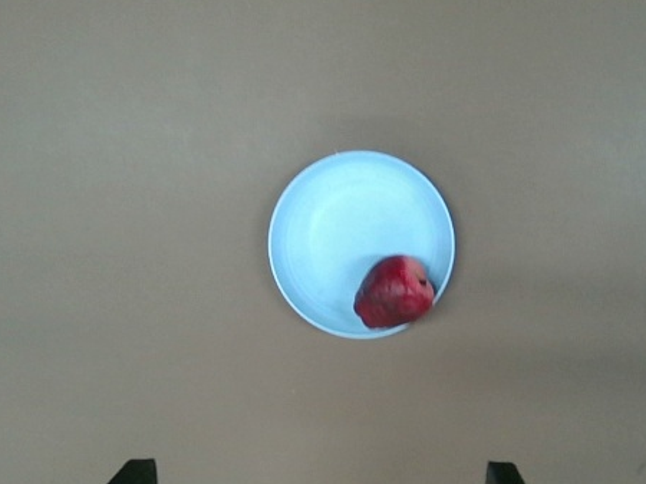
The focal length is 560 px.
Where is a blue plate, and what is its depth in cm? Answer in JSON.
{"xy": [338, 229], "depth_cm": 61.6}
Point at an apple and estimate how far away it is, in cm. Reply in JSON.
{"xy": [395, 290], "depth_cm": 55.6}
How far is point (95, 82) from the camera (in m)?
0.610
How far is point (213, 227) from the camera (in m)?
0.629
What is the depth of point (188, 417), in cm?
66.9
